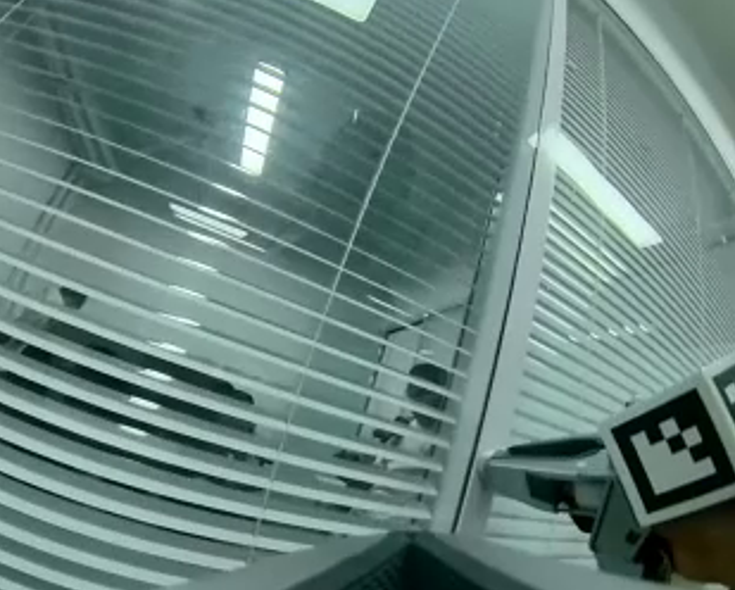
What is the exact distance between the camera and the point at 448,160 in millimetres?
383

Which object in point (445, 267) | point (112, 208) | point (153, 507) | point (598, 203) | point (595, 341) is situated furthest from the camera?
point (598, 203)

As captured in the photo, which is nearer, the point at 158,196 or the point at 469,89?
the point at 158,196

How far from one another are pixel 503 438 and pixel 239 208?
0.983 feet

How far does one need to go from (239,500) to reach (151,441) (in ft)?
0.25

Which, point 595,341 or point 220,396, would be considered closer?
point 220,396

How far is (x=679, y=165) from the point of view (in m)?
0.69

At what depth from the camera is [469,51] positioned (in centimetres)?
44.3

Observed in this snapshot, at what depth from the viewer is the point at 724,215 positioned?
0.79 meters

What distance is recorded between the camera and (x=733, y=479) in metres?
0.10

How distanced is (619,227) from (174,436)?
2.119 feet

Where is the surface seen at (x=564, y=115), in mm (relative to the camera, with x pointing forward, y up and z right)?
(507, 299, 302)

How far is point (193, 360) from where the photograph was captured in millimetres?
246

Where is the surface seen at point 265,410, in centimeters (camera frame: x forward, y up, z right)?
(26.1, -8.5, -7.9)

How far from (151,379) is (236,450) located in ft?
0.26

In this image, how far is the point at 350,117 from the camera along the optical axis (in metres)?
0.35

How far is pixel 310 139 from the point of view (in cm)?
32.5

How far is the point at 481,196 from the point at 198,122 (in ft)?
0.94

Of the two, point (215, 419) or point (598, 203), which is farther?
point (598, 203)

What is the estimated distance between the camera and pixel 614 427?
153 millimetres

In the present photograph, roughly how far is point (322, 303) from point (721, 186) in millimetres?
1357

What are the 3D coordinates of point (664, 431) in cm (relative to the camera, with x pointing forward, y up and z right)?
(13.1, -6.2, 14.5)

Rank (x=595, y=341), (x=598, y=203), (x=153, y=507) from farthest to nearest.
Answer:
(x=598, y=203)
(x=595, y=341)
(x=153, y=507)
